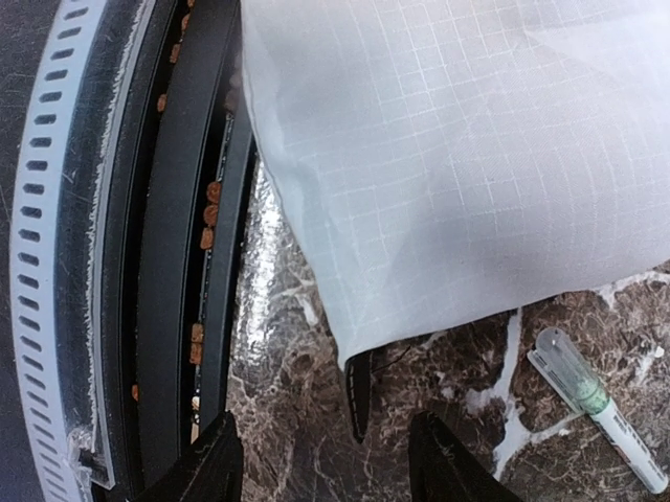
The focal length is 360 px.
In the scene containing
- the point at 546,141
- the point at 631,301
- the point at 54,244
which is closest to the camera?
the point at 546,141

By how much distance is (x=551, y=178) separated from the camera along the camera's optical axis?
63 millimetres

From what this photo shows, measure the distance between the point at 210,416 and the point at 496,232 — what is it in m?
0.120

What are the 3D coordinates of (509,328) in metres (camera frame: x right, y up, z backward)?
(0.063, -0.026, -0.110)

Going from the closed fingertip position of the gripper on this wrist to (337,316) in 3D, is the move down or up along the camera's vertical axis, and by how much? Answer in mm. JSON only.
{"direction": "up", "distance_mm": 38}

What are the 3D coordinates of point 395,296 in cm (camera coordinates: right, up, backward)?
(1.5, -0.9, -7.5)

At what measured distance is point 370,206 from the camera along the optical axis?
73 mm

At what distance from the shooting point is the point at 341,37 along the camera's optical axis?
0.231 ft

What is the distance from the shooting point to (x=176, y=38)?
11.9 cm

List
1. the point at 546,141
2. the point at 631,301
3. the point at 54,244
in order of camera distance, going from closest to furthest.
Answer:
the point at 546,141 < the point at 631,301 < the point at 54,244

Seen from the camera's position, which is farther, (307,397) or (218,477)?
(307,397)

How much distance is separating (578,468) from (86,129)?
25.5 centimetres

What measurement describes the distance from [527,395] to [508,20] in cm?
12.0

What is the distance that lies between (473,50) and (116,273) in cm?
14.0

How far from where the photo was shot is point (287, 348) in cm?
11.9

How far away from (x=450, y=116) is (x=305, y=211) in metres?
0.038

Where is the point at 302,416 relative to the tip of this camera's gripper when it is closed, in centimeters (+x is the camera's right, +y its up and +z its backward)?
(-0.9, -0.8, -2.7)

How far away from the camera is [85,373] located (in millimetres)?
129

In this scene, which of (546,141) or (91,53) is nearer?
(546,141)

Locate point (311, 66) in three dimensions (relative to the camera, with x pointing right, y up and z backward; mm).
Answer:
(-3, 42, -74)

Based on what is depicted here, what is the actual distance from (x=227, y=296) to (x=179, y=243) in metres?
0.026

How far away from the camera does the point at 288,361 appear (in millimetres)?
120

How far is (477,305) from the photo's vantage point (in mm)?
78

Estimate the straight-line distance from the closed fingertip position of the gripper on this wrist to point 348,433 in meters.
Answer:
0.030

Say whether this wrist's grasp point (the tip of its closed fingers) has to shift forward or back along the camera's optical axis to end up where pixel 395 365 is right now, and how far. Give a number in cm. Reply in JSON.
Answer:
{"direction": "forward", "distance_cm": 2.2}

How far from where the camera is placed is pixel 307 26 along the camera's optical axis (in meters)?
0.072

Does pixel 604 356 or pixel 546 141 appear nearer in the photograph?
pixel 546 141
